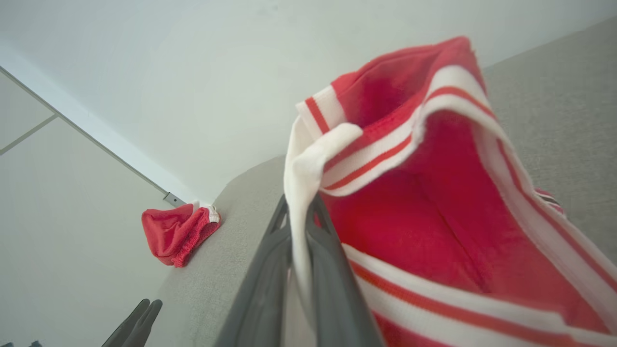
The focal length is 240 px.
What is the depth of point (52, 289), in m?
0.746
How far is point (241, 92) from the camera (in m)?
0.662
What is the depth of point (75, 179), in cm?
85.9
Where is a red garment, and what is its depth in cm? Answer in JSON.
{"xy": [179, 228], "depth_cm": 49.4}
